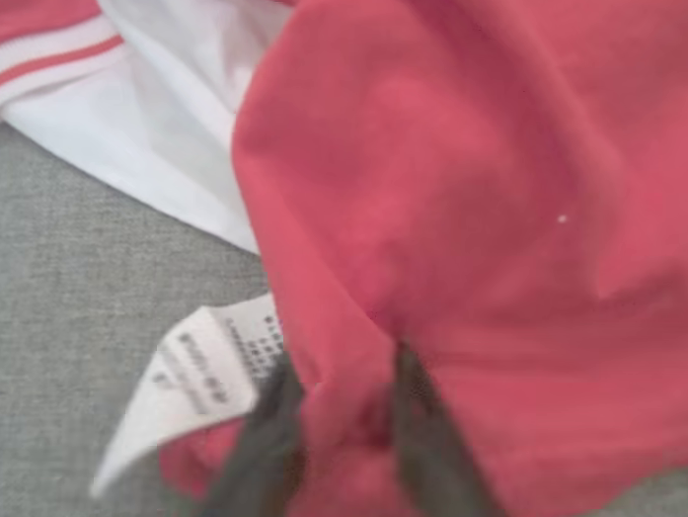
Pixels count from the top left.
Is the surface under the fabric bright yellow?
No, it's grey.
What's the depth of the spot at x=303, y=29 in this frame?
About 3.2 inches.
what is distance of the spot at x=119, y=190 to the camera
About 4.5 inches.
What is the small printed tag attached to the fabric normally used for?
It normally gives information about the item, such as its material or how to wash it.
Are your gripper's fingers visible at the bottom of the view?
Yes, they are.
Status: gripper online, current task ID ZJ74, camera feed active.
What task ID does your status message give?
The task ID is ZJ74.
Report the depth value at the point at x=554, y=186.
About 3.4 inches.
